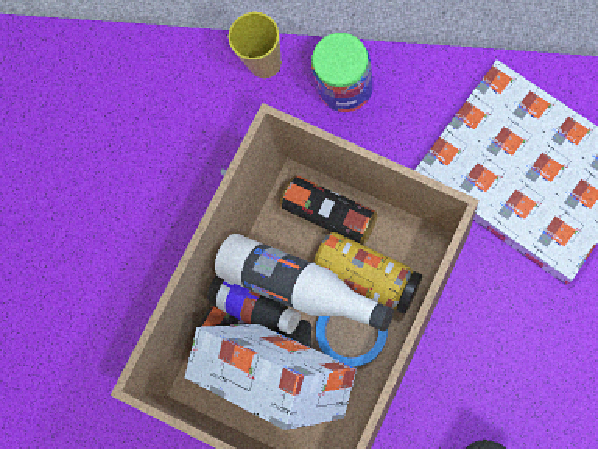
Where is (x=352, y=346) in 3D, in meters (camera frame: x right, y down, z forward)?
(0.076, 0.173, 1.371)

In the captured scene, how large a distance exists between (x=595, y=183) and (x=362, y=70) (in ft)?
1.193

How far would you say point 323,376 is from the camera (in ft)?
3.570

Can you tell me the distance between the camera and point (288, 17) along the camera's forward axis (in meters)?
2.156

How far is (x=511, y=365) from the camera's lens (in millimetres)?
1342

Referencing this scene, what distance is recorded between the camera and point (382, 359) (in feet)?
4.470

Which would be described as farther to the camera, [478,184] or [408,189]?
[478,184]

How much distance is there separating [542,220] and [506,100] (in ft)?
0.597

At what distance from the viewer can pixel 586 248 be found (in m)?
1.309

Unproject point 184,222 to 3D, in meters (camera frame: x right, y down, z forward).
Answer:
(-0.167, -0.004, 1.438)

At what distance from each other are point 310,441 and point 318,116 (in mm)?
472

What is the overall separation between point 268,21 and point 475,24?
0.857 meters

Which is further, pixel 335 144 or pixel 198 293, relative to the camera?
pixel 198 293

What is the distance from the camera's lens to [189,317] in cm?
131.5

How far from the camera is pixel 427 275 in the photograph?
4.521ft

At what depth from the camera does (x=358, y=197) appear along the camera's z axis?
1.412 metres
